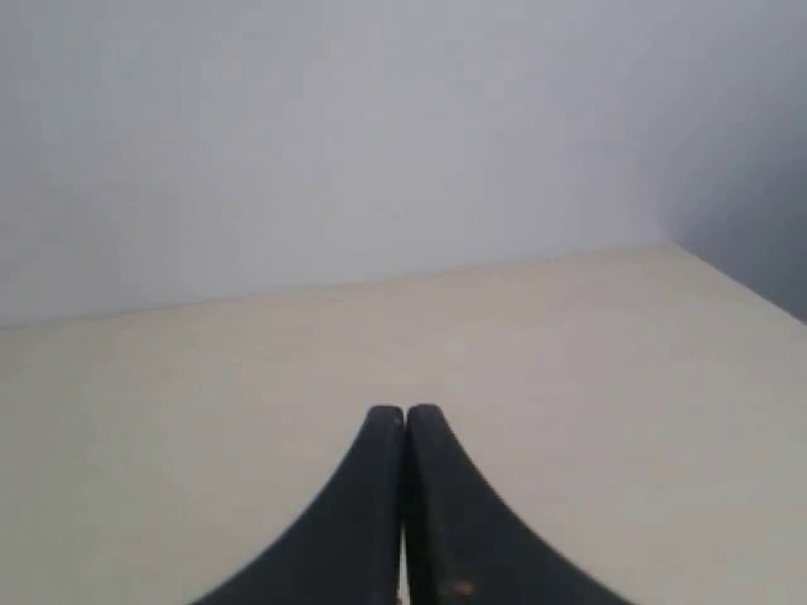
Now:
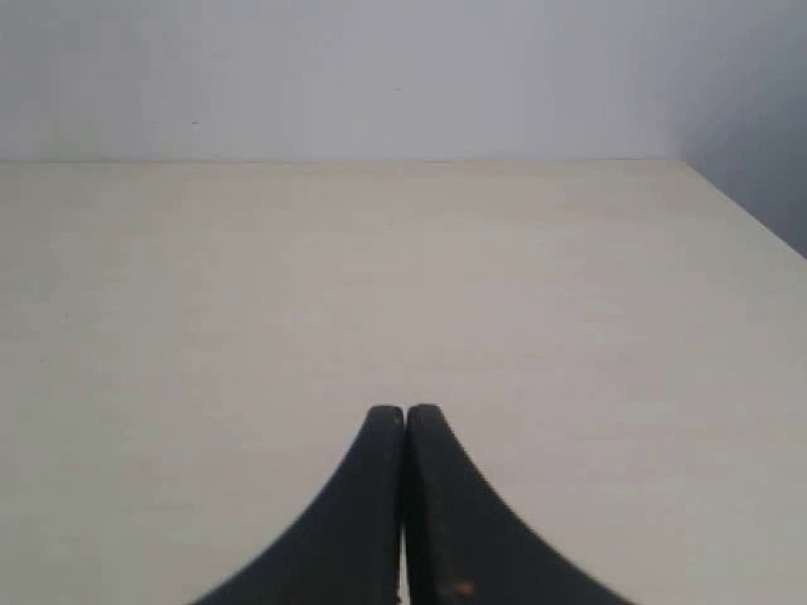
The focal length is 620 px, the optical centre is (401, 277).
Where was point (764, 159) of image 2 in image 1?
[760, 237]
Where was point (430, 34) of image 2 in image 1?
[422, 164]
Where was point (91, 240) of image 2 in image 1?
[121, 393]
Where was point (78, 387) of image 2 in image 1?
[116, 548]
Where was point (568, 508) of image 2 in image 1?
out of view
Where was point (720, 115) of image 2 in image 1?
[707, 202]
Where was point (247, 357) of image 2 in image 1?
[276, 498]
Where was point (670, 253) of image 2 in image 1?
[680, 344]
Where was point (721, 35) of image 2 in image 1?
[693, 132]
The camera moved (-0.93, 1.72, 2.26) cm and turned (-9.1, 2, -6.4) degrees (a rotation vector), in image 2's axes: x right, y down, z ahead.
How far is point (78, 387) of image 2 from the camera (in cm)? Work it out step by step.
Same point in image 1: (116, 548)
Lens distortion: small
With the camera's turn undone = (116, 548) rotated by (9.1, -2, 6.4) degrees = (82, 408)
Shift in y = 408 - 387 = 21 px
Pixels from centre = 408 - 277 = 131 px
Depth = (focal length * move down - pixels from centre * move ahead) / shift = (620 * 1.72 - 131 * 2.26) / 21 = (1066.4 - 296.06) / 21 = 770.34 / 21 = 36.7 cm
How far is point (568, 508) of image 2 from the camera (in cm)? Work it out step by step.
Same point in image 1: out of view, so can't triangulate
Depth by eye ≈ 32.1 cm
